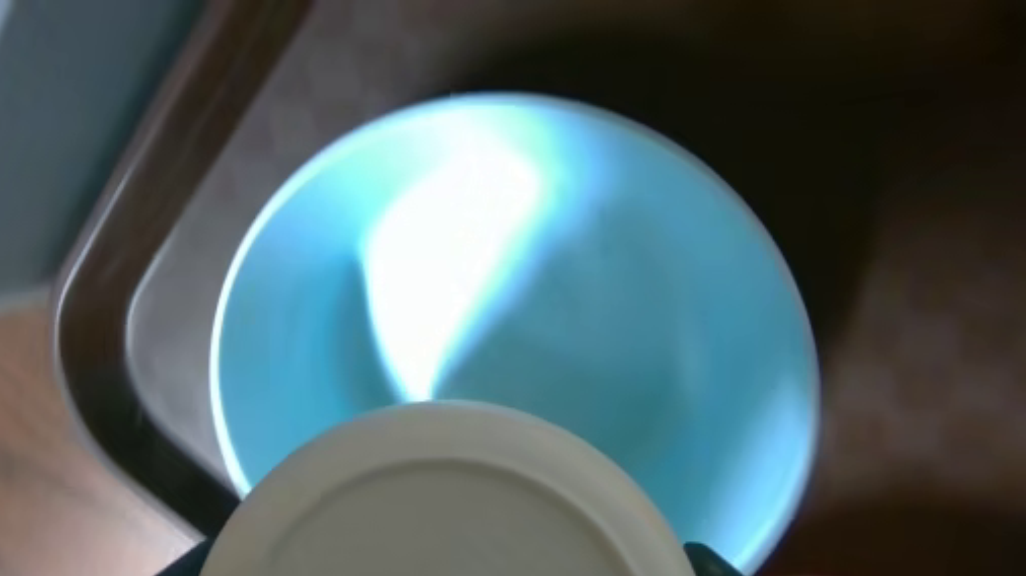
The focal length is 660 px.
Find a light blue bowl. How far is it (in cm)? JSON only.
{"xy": [505, 256], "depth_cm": 16.3}
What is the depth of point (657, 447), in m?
0.164
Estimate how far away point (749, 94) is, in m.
0.145
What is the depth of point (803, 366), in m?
0.124
